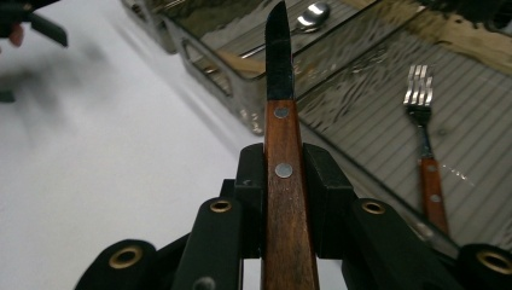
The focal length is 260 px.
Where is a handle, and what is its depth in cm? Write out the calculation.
Location: (434, 212)
Edge pixels: (423, 197), (442, 194)
Apparent span = sqrt((442 - 423)^2 + (197 - 194)^2) = 19 px
Physical span ≈ 1.4 cm
Distance = focal length * physical span / apparent span = 260 * 1.4 / 19 = 19.2 cm
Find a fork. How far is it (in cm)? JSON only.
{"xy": [418, 94], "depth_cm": 26.6}
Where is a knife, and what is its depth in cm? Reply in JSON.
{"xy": [289, 270], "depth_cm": 6.3}
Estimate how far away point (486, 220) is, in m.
0.196
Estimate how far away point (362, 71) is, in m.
0.226
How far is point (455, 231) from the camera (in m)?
0.195
